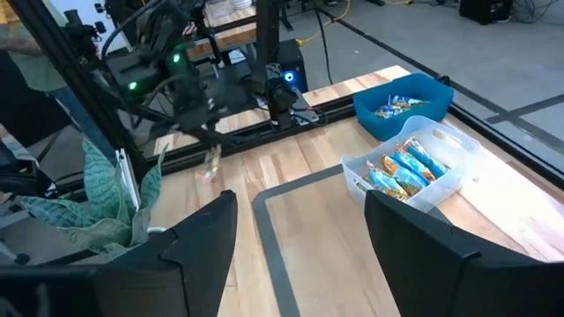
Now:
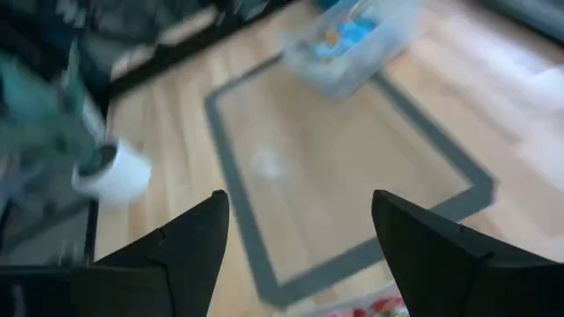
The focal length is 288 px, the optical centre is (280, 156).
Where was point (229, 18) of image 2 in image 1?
[281, 125]
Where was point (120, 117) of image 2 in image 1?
[159, 199]
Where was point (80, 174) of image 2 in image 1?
hidden
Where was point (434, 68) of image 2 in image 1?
[489, 216]
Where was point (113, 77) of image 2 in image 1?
[157, 155]
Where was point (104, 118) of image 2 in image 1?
hidden
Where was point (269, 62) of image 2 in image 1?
[320, 174]
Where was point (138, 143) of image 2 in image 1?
hidden
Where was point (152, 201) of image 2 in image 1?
hidden
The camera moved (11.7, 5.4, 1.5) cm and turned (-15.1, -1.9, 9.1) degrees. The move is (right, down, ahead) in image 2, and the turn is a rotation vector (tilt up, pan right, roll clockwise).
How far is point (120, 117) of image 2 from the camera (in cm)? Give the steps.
Match in image 1: (159, 199)
Lens distortion: small
Corrected for the turn = (159, 199) rotated by (15.1, 1.9, -9.1) degrees = (174, 140)
Parallax in x = 174 - 120 = 54 px
Pixels from centre = 174 - 280 = -106 px
Depth = (focal length * move right - pixels from centre * move ahead) / parallax = (288 * 11.7 - (-106) * 1.5) / 54 = (3369.6 - (-159)) / 54 = 3528.6 / 54 = 65.3 cm
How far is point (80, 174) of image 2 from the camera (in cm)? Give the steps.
Match in image 1: hidden, so can't triangulate
Estimated depth ≈ 45.2 cm
